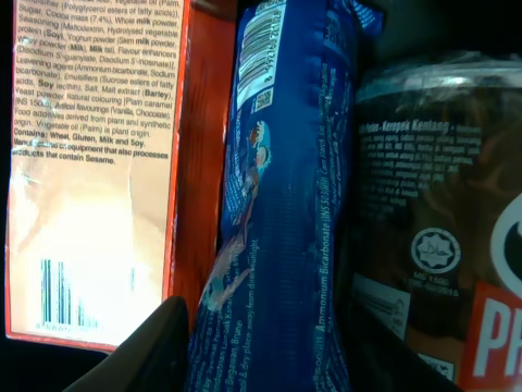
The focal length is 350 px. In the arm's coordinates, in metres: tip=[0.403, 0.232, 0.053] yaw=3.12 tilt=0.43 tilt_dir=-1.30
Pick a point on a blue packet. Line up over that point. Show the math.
Blue packet: pixel (284, 196)
Going straight down, the gripper lands at: (258, 324)
Gap right in the image ≈ 0.007 m
Gap up in the image ≈ 0.034 m
Image right, in the arm's axes = (cos(yaw), sin(yaw)) = (cos(3.12), sin(3.12)) = (-1.000, 0.022)
Image up, in the arm's axes = (-sin(yaw), cos(yaw)) = (-0.022, -1.000)
Move = gap right × image right + gap up × image up = 0.007 × (-1.000, 0.022) + 0.034 × (-0.022, -1.000) = (-0.008, -0.034) m
Target = tip + move = (0.403, 0.232) + (-0.008, -0.034) = (0.395, 0.198) m
Length of the move = √((-0.008)² + (-0.034)²) = 0.035 m
Lined up already (within 0.02 m)? 0.035 ≥ 0.02, so no
